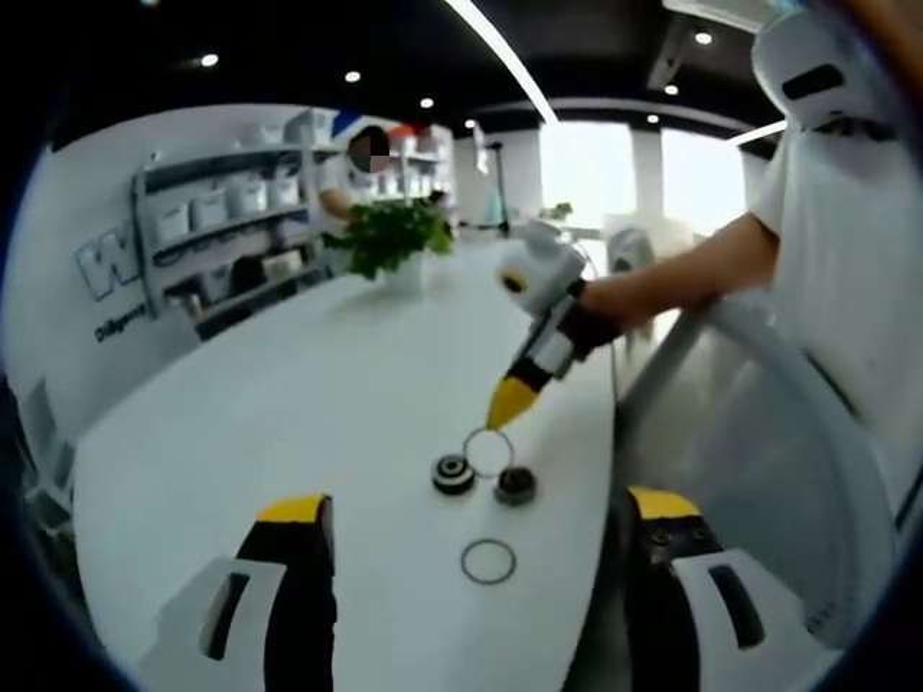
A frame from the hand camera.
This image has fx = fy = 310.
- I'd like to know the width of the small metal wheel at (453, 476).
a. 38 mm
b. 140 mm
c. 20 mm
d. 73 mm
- a
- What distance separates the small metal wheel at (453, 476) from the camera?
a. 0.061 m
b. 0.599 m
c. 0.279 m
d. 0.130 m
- c
